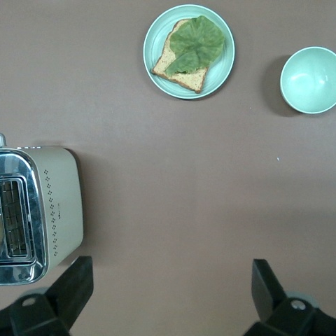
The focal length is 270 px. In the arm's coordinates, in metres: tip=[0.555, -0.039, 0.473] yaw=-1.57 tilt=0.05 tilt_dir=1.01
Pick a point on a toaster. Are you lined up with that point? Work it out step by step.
Toaster: at (23, 214)
Spot straight below the gripper: (193, 184)
Gap right in the image ≈ -0.302 m
Gap up in the image ≈ -0.030 m
Image right, in the arm's axes = (cos(yaw), sin(yaw)) = (cos(-1.57), sin(-1.57)) = (0.001, -1.000)
Image up, in the arm's axes = (-sin(yaw), cos(yaw)) = (1.000, 0.001)
Move = gap right × image right + gap up × image up = -0.302 × (0.001, -1.000) + (-0.030) × (1.000, 0.001) = (-0.030, 0.302) m
New position = tip + move = (0.555, -0.039) + (-0.030, 0.302) = (0.525, 0.263) m
Distance to move = √((-0.030)² + 0.302²) = 0.303 m
Lined up (within 0.02 m)? 0.303 ≥ 0.02, so no
